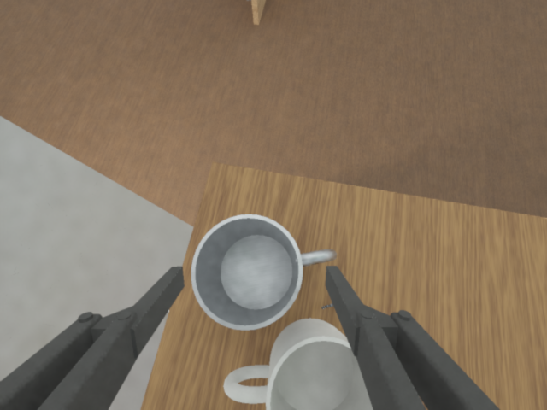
Query: Which direction along each gripper axis, and how far, to get the fingertips on the surface at [4, 122]? Use cm.
Result: 36.1 to the left / 11.3 up / 22.1 forward
Query: What's the z-distance of the mug near [305, 372] from the camera? Use cm.
Result: 23.4
Query: How far to the left or right of where the gripper is pointing is the mug near [305, 372]? Use cm.
Result: 4.3 to the right
Query: How far should the hand move laterally to line up with the mug near [249, 272]? Use cm.
Result: 1.4 to the left
Query: Robot self-check: advance 20 cm in gripper direction; still short of the mug near [249, 272]? (Y/N)
Result: N.
Query: Is the surface at [367, 258] at a distance of less than 10 cm from the tips of the gripper fingers? (Y/N)
Result: N.
Query: In its own camera frame, must the tool tip rise or drop to point straight at the mug near [305, 372]?
Result: down
